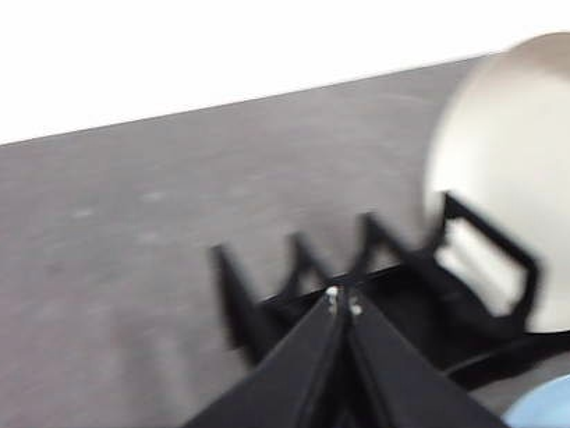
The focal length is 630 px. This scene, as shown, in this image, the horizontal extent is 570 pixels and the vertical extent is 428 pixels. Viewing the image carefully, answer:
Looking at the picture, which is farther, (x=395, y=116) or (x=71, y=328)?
(x=395, y=116)

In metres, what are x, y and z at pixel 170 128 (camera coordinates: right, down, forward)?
(-0.133, -0.100, 0.754)

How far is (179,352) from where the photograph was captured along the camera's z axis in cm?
44.1

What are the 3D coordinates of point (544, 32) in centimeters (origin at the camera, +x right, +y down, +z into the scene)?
(17.7, -12.4, 41.4)

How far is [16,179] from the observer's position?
2.206ft

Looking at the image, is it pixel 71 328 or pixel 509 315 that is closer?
pixel 509 315

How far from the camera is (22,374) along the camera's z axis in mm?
437

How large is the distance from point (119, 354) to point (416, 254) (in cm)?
21.1

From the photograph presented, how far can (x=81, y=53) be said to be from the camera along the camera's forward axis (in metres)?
0.746

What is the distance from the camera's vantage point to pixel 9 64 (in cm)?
72.6

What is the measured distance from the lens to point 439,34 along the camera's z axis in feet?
2.935

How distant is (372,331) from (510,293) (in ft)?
1.137

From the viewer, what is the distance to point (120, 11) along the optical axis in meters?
0.737

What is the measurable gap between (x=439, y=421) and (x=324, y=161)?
0.590 meters

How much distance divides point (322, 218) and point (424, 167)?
0.444 ft

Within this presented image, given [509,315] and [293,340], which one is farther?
[509,315]

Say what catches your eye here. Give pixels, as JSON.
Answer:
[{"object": "plate rack", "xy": [347, 280]}]

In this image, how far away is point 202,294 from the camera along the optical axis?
0.491 meters
